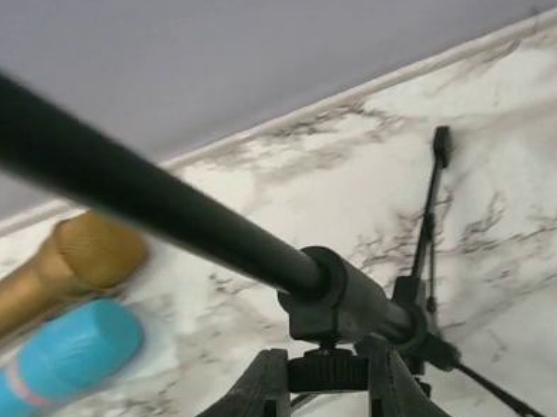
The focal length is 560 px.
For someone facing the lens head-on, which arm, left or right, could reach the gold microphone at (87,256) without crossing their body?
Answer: right
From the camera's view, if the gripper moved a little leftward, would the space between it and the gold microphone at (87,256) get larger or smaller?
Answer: smaller
